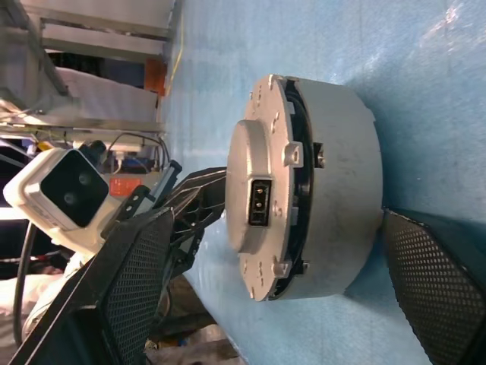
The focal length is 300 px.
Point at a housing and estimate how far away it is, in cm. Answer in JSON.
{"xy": [345, 191], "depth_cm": 9.1}
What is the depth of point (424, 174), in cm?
9.5
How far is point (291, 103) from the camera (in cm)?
9.5
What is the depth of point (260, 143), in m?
0.10
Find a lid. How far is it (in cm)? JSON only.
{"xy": [262, 191], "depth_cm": 9.4}
